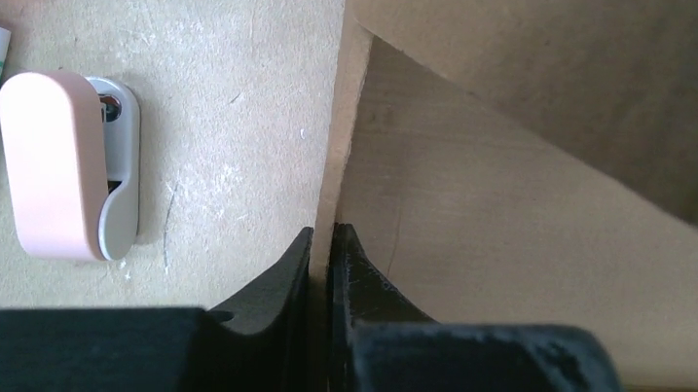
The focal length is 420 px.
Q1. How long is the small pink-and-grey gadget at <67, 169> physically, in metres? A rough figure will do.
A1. Approximately 0.06 metres.

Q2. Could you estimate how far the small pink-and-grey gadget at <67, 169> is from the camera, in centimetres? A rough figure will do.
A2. 13 centimetres.

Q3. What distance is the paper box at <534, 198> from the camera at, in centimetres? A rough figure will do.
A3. That's 17 centimetres.

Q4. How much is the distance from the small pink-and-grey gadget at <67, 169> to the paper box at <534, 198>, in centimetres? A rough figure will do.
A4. Estimated: 17 centimetres.

